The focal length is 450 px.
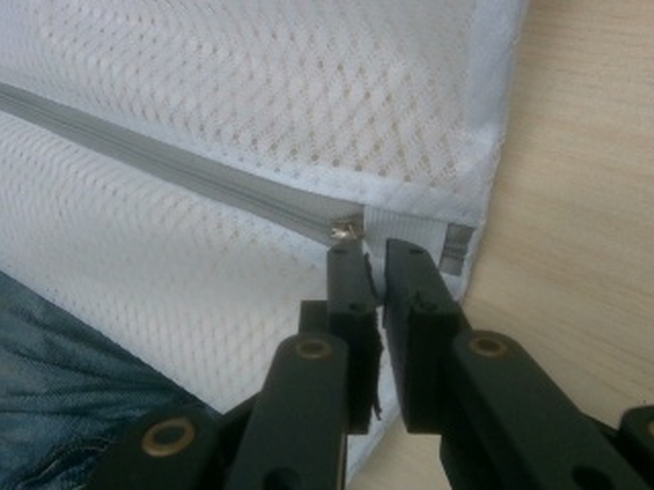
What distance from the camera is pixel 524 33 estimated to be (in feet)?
0.43

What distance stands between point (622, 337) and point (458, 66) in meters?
0.09

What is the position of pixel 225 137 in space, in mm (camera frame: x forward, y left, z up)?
(183, 41, 44)

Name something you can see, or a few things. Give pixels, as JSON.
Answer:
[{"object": "metal slider", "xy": [344, 231]}]

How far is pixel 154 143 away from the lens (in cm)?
20.3

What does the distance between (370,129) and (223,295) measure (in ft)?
0.29

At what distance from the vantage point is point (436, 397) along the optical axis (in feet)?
0.26

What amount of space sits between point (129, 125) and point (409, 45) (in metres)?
0.14

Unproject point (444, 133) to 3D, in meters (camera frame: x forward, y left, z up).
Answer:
(0.131, -0.035, 0.033)

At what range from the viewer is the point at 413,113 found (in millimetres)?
139

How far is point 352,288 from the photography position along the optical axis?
87mm

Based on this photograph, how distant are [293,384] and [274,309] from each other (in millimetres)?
112

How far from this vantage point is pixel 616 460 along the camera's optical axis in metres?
0.05

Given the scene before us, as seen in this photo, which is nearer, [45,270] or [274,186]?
[274,186]

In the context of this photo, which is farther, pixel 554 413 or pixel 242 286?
pixel 242 286

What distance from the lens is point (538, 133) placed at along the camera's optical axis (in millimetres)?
131

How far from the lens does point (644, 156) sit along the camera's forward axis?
0.390 ft
